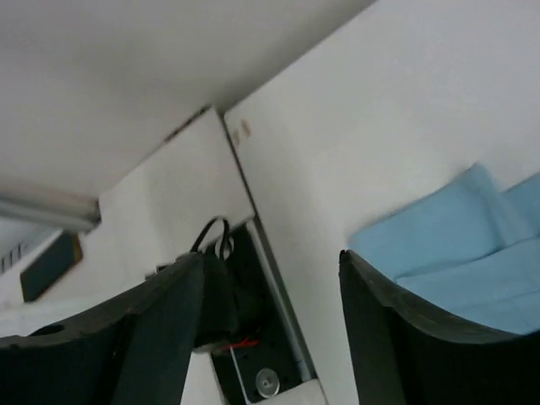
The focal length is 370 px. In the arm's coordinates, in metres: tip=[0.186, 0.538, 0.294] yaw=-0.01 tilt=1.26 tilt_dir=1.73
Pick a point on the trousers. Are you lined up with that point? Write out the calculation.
Trousers: at (488, 256)
Going straight down, the gripper lands at: (400, 307)
Error right in the picture ≈ 0.085 m
Error up in the picture ≈ 0.040 m
Picture right, in the arm's axes = (cos(yaw), sin(yaw)) = (cos(-0.01), sin(-0.01)) = (1.000, -0.010)
Picture up, in the arm's axes = (-sin(yaw), cos(yaw)) = (0.010, 1.000)
Move = error right × picture right + error up × picture up = 0.085 × (1.000, -0.010) + 0.040 × (0.010, 1.000) = (0.085, 0.039) m
Target = tip + move = (0.186, 0.538) + (0.085, 0.039) = (0.271, 0.577) m
Distance to move = √(0.085² + 0.039²) = 0.094 m
Lined up (within 0.02 m)? 0.094 ≥ 0.02, so no
